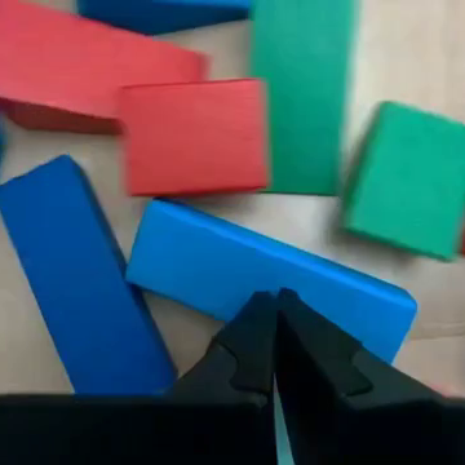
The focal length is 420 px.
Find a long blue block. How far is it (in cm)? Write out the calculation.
Pixel: (202, 260)
Edge pixels: (137, 237), (403, 339)
Size in the image = √((403 - 137)² + (339 - 237)²) = 285 px
Physical size ≈ 7.5 cm
Distance = focal length × physical size / size in the image = 420 × 7.5 / 285 = 11.1 cm
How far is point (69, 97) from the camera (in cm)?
11.9
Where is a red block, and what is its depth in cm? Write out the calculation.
Pixel: (196, 149)
Edge pixels: (125, 143), (266, 133)
Size in the image = √((266 - 125)² + (143 - 133)²) = 141 px
Physical size ≈ 3.8 cm
Distance = focal length × physical size / size in the image = 420 × 3.8 / 141 = 11.3 cm
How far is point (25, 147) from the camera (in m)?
0.135
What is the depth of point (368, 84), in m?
0.137
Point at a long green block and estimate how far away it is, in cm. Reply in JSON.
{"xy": [302, 27], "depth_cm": 11.9}
